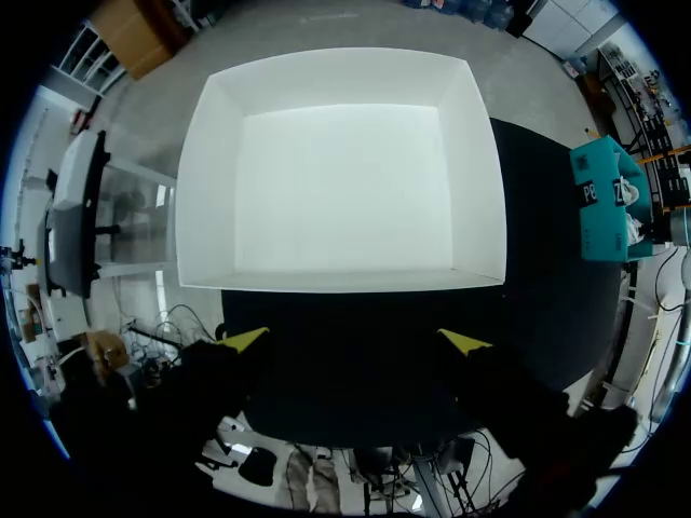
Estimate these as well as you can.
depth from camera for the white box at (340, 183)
It's roughly 13.8 inches from the lens.
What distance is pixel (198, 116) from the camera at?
The depth is 8.6 inches.
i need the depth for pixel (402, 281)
Maybe 10.4 inches.
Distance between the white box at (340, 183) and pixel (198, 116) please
Looks like 9.8 inches.
